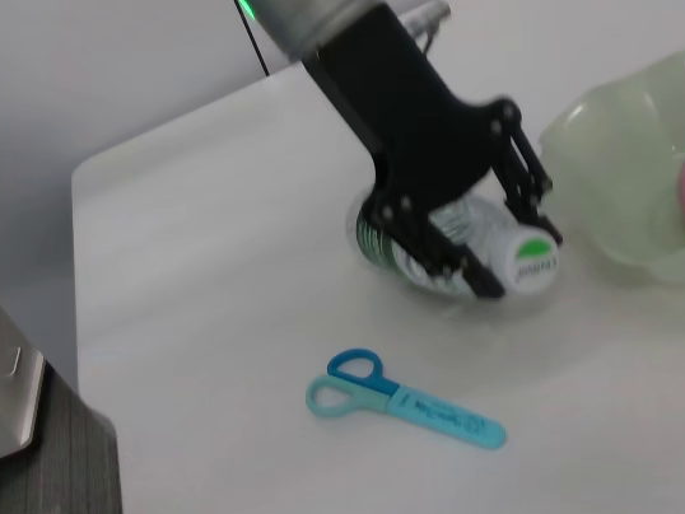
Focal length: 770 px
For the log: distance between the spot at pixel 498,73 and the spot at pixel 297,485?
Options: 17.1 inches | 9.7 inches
17.1 inches
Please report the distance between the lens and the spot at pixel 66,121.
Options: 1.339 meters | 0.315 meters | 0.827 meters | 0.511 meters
0.827 meters
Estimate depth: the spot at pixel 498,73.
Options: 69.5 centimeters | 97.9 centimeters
69.5 centimeters
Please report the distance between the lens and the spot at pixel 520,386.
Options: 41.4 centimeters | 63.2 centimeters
41.4 centimeters
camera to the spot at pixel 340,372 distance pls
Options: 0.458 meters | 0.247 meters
0.458 meters
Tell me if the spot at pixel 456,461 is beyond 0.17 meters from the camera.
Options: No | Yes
Yes
